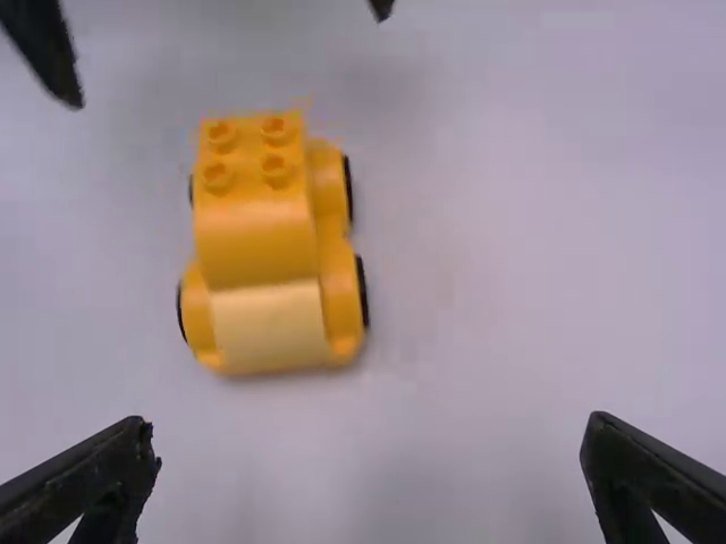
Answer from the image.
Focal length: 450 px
**Question:** What is the real-world size of the taxi at pixel <267, 243> at its longest?
**Answer:** 0.087 m.

**Question:** i need the depth for the taxi at pixel <267, 243>
**Answer:** 0.126 m.

